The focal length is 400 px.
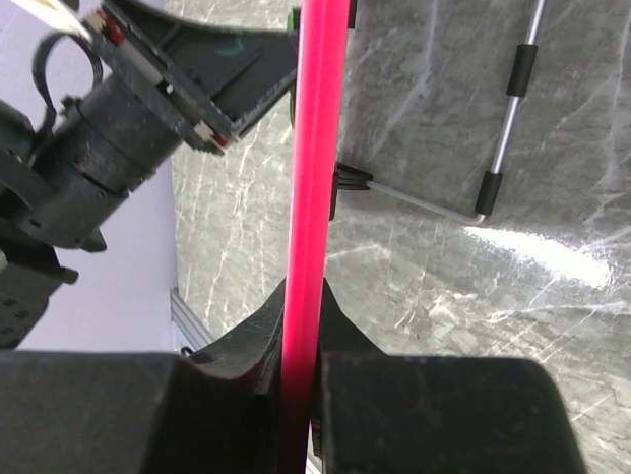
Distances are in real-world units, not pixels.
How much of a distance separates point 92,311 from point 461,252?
684mm

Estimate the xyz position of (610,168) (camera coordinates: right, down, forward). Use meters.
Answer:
(0.148, -0.034, 0.197)

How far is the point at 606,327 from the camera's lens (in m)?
0.213

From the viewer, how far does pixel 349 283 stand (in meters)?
0.371

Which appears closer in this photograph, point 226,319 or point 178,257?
point 226,319

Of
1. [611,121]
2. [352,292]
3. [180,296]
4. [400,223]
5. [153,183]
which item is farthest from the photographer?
[180,296]

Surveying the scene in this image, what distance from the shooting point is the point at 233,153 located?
0.494 metres

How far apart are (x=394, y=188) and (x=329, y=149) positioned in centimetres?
25.0

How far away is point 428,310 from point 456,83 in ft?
0.534

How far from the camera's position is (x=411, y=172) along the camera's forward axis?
292 millimetres

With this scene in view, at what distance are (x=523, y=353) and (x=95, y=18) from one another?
0.315 meters

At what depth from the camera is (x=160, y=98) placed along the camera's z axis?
216 mm

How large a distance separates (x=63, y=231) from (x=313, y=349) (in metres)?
0.221

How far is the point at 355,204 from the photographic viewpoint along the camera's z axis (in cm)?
34.4

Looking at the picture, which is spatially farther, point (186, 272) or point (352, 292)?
point (186, 272)

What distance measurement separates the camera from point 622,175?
0.193 metres

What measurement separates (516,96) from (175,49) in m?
0.195

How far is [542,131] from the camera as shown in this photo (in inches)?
8.57

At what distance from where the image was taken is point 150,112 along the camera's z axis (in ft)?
0.742

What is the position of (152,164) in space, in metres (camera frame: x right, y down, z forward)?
(-0.100, -0.045, 0.246)

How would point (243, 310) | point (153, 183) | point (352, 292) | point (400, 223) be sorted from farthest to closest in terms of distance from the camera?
point (153, 183) > point (243, 310) > point (352, 292) > point (400, 223)

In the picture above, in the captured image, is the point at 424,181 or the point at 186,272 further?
the point at 186,272

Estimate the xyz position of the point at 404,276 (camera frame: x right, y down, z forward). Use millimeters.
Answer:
(71, 31, 317)
